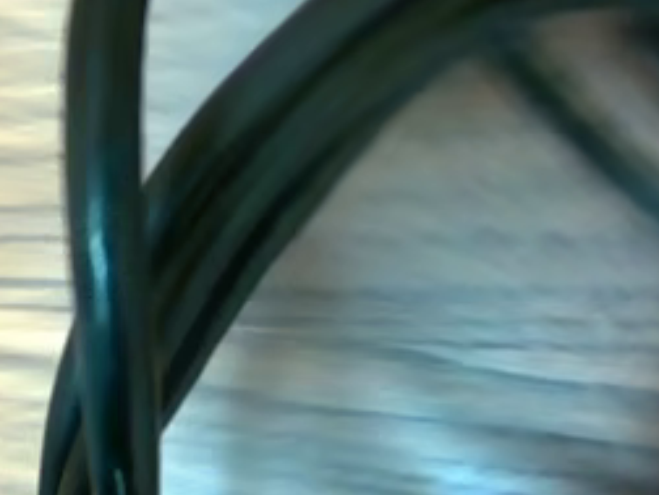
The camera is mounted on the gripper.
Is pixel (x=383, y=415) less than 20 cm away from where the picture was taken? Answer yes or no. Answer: Yes
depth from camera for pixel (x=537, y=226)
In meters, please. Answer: It's roughly 0.141 m from the lens.
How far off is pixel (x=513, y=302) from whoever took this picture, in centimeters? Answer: The camera is 14.6 cm from pixel (x=513, y=302).
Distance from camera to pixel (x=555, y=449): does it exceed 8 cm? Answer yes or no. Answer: Yes
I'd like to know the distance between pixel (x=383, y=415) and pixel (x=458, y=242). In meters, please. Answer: 0.034 m
